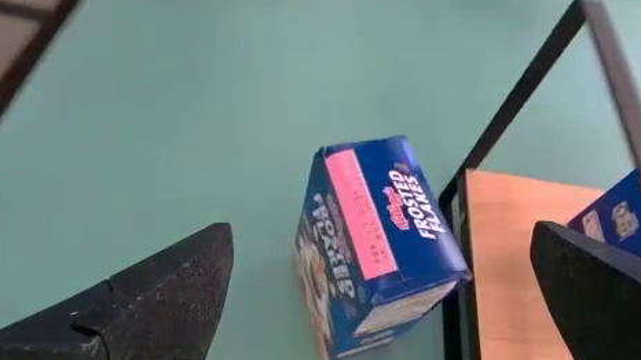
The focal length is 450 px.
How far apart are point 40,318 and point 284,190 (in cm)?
24.4

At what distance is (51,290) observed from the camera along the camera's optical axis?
0.264 meters

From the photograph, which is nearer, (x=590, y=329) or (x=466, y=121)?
(x=590, y=329)

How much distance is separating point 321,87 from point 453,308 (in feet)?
0.629

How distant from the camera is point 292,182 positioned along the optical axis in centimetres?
31.3

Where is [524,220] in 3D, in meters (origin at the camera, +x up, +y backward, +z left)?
(-0.025, -0.265, -0.125)

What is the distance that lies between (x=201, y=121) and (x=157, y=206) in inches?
2.86

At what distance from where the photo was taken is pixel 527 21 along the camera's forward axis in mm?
411

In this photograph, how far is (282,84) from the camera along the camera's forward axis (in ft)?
1.164

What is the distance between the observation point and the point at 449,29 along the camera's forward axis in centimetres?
39.6

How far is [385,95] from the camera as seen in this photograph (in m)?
0.354

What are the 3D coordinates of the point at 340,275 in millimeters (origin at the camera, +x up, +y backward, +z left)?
(-39, -184, -9)

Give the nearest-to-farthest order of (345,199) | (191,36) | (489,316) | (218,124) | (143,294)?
1. (143,294)
2. (345,199)
3. (489,316)
4. (218,124)
5. (191,36)

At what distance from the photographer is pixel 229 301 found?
0.879 ft

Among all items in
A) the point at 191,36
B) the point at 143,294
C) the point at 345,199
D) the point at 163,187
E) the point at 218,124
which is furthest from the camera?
the point at 191,36

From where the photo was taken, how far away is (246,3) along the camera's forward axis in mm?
392

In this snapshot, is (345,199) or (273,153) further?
(273,153)

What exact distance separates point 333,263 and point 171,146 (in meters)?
0.178

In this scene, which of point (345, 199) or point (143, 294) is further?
point (345, 199)

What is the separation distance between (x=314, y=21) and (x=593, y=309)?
1.155ft

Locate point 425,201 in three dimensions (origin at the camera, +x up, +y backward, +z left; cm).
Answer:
(-0.8, -17.3, -4.1)

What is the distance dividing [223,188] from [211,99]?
7.8cm

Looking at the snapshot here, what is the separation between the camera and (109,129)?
12.58 inches
